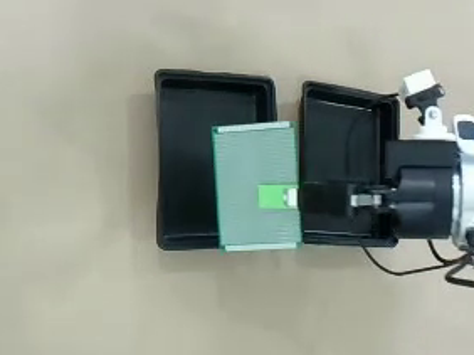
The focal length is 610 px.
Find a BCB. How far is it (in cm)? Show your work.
Location: (256, 185)
Edge pixels: (253, 123), (261, 249)
Span in the image = sqrt((261 - 253)^2 + (249 - 123)^2) = 126 px
Real span: about 11.8 cm
Depth = focal length * real span / span in the image = 610 * 11.8 / 126 = 57.1 cm
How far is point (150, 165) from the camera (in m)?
0.636
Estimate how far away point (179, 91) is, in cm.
64.4
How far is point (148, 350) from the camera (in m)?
0.641
